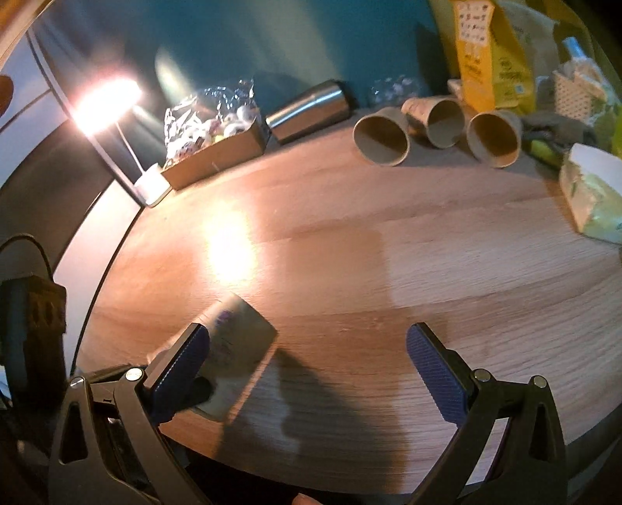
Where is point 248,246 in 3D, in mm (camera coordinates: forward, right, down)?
(286, -72, -10)

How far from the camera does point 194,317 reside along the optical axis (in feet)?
0.816

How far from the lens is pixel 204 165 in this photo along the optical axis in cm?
45.2

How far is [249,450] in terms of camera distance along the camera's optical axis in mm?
143

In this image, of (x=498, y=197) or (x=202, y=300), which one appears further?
(x=202, y=300)

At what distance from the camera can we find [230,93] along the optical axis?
1.364ft

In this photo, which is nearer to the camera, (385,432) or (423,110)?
(385,432)

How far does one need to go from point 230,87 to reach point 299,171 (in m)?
0.292

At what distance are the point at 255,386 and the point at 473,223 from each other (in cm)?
24.9

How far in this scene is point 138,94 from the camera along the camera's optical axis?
35.9 centimetres

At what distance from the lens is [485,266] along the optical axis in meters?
0.164

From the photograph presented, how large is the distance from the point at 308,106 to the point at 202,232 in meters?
0.288

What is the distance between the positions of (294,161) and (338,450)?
389 mm

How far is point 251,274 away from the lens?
25.8 cm

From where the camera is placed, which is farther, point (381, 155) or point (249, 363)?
point (381, 155)

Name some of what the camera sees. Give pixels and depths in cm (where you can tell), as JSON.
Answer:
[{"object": "white basket", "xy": [575, 93]}, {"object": "yellow bag", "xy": [486, 58]}, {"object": "tissue pack", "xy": [591, 190]}, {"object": "steel tumbler", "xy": [307, 111], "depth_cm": 38.0}]

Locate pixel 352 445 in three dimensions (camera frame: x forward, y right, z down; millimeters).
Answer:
(127, 30, 133)

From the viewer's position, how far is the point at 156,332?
25.7 centimetres
